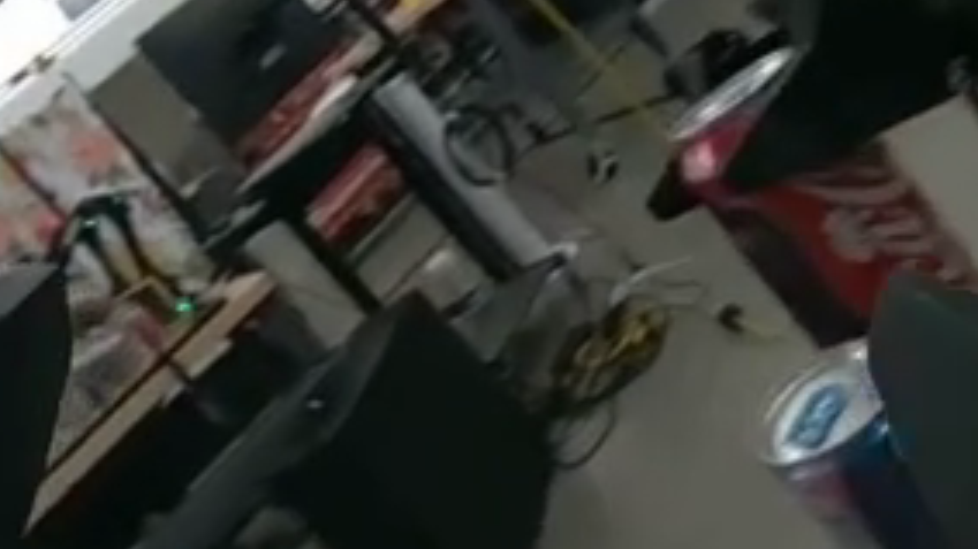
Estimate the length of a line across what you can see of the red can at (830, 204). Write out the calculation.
Physical span ≈ 6.0 cm
Edges: (756, 267), (889, 156)
Span in the image = √((889 − 756)² + (267 − 156)²) = 173 px
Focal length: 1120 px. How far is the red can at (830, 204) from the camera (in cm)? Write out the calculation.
Depth = focal length × physical span ÷ span in the image = 1120 × 6.0 ÷ 173 = 38.8 cm
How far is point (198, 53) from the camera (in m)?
3.258
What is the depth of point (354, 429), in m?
2.330
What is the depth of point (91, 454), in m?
2.594
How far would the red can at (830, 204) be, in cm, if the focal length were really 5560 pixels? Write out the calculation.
Depth = focal length × physical span ÷ span in the image = 5560 × 6.0 ÷ 173 = 192.8 cm
